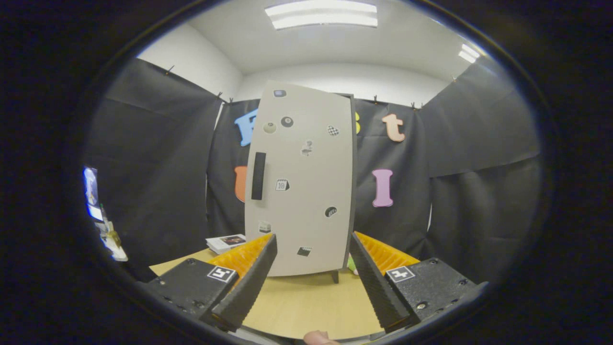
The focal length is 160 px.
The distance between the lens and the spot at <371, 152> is forty-two inches.
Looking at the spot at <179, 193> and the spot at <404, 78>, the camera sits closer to the spot at <179, 193>.
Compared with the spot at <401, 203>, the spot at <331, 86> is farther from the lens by seventeen inches.
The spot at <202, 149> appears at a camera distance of forty-one inches.
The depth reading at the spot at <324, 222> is fifteen inches.
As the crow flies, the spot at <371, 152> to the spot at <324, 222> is thirty-four inches.
